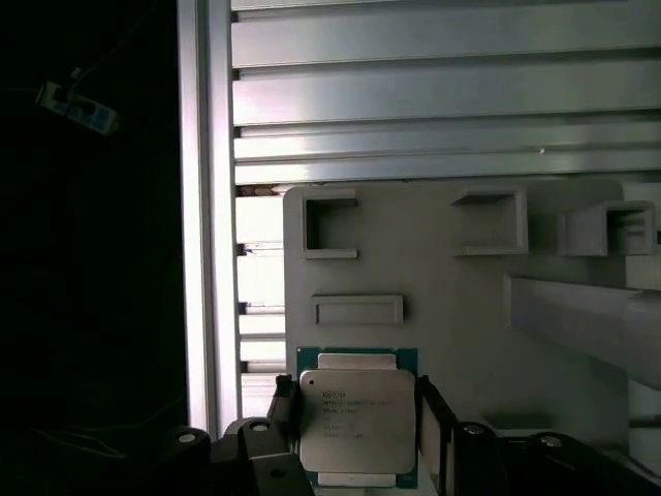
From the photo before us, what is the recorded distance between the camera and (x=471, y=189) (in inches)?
8.87

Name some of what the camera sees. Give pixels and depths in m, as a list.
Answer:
- tall post (578, 311): 0.170 m
- dark drop (94, 259): 1.127 m
- grey fixture plate (465, 342): 0.262 m
- slatted aluminium table (413, 103): 0.270 m
- cpu (356, 426): 0.149 m

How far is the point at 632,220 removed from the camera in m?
0.228

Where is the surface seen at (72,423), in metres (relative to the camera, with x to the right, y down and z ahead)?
(-0.721, 0.471, 1.140)

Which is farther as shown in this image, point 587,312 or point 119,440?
point 119,440

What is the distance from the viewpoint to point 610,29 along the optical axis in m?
0.262

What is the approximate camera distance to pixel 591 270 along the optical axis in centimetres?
25.9

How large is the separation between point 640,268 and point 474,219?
11.2 cm

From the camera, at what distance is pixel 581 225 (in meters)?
0.235

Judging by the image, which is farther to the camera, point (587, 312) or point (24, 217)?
point (24, 217)

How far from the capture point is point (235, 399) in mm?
278

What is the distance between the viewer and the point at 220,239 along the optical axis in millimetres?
279

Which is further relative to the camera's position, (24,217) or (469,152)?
(24,217)

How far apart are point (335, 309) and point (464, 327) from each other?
84mm

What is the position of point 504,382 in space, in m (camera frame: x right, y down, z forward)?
(0.113, 0.082, 0.261)

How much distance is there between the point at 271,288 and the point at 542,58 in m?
0.235

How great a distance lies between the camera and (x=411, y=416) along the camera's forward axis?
0.148 metres

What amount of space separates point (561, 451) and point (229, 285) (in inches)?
8.62
